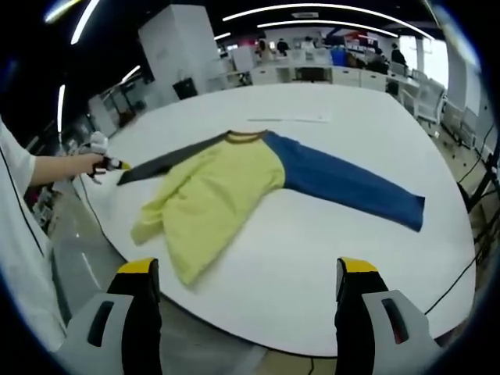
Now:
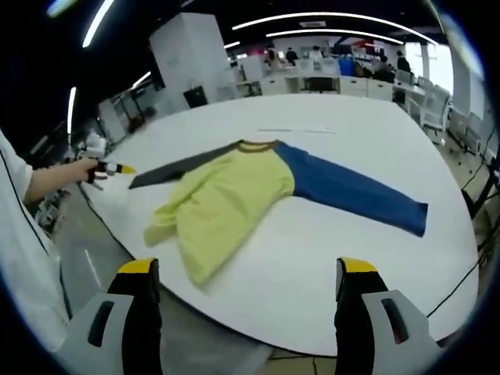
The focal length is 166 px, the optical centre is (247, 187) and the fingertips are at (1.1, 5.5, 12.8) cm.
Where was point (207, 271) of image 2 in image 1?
[195, 271]
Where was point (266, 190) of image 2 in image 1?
[255, 182]
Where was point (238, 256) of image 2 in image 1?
[227, 253]
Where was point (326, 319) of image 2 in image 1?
[326, 319]
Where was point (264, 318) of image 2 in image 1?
[256, 318]
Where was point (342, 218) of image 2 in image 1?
[335, 211]
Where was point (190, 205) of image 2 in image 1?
[177, 200]
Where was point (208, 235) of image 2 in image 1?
[195, 232]
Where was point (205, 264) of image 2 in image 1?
[192, 263]
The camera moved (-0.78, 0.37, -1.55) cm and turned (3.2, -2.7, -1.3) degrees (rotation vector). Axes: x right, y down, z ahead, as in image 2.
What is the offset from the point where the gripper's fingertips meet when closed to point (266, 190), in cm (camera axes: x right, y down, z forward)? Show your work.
Same point in image 1: (255, 182)
Lens distortion: small
Without the rotation = (255, 182) rotated by (-3.2, 2.7, 1.3) degrees = (263, 192)
Disparity in x = 263 − 266 = -3 px, too small to triangulate
Depth ≈ 33.7 cm
Right of the camera = (x − centre x) × depth / focal length = (266 − 247) × 33.7 / 166 = 3.9 cm
Down from the camera = (y − centre y) × depth / focal length = (190 − 187) × 33.7 / 166 = 0.6 cm
From the fingertips = (right, down, depth) − fingertips = (3.9, 0.6, 33.7) − (1.1, 5.5, 12.8) = (2.8, -4.9, 20.9) cm
Between the fingers? no
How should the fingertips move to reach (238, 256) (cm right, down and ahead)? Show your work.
Same point in image 1: (227, 253)
Lens distortion: small
Without the rotation = (227, 253) rotated by (-3.2, 2.7, 1.3) degrees = (233, 263)
Disparity in y = 263 − 256 = 7 px, too small to triangulate
Depth ≈ 25.4 cm
Right of the camera ≈ -1.4 cm
Down from the camera ≈ 11.3 cm
From the fingertips = (right, down, depth) − fingertips = (-1.4, 11.3, 25.4) − (1.1, 5.5, 12.8) = (-2.5, 5.8, 12.6) cm
Between the fingers? no
